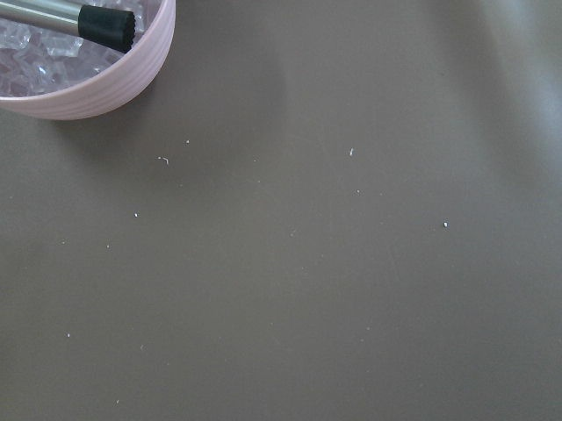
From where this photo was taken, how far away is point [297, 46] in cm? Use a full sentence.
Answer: In camera coordinates, point [297, 46] has a depth of 39.1cm.
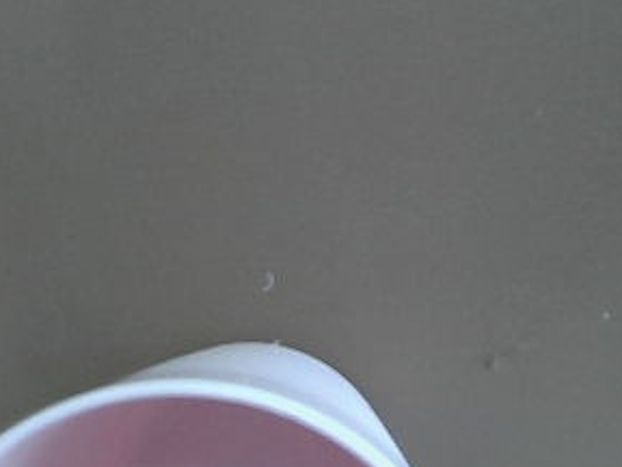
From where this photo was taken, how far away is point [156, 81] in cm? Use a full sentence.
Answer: In camera coordinates, point [156, 81] has a depth of 20.5cm.
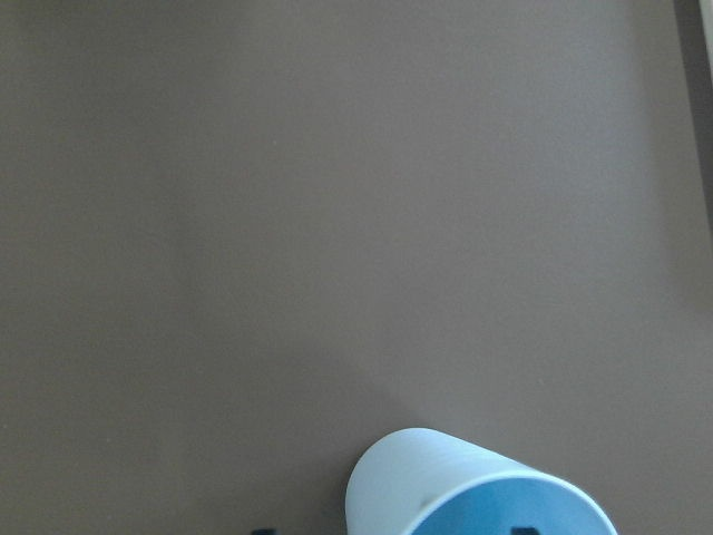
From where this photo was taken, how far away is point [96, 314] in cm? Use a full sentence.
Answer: In camera coordinates, point [96, 314] has a depth of 19.4cm.
